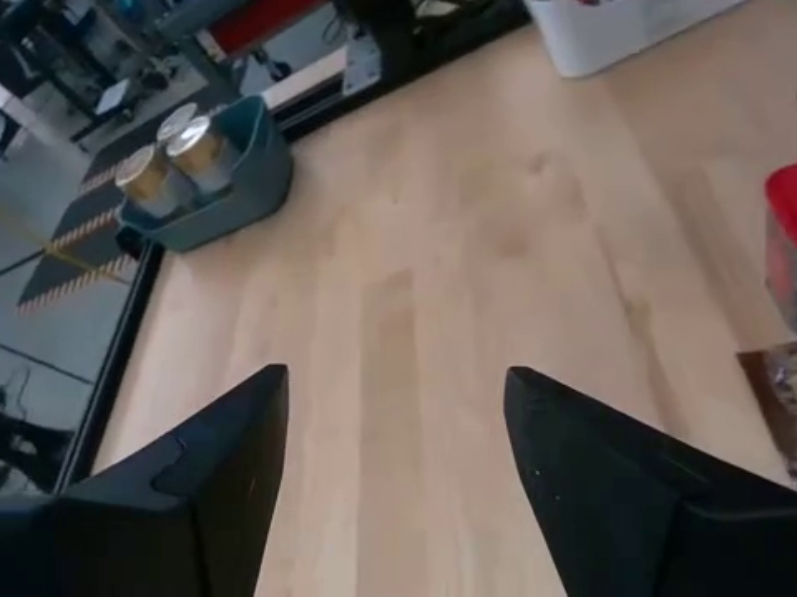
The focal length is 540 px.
Looking down the gripper's axis, the fingertips are behind the white plastic bin at pixel x=596, y=30 by thirty-eight centimetres.
For a straight-on approach to the white plastic bin at pixel x=596, y=30, shift the end effector nineteen centimetres right and twelve centimetres up.
